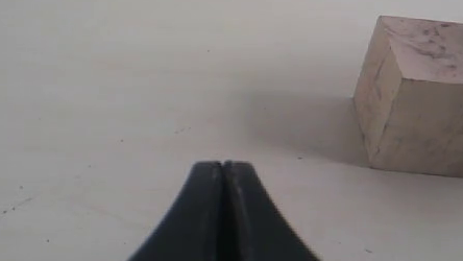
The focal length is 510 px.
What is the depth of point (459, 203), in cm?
33.4
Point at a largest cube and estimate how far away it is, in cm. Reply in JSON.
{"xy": [433, 96], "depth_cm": 31.6}
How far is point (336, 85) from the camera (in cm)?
42.8
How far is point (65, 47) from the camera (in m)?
0.453
